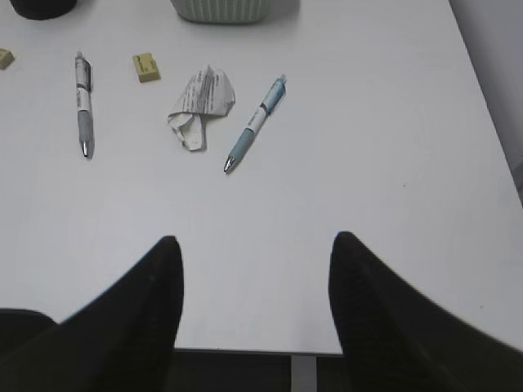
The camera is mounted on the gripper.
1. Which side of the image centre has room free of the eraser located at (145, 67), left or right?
right
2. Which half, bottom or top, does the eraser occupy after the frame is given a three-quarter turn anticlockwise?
top
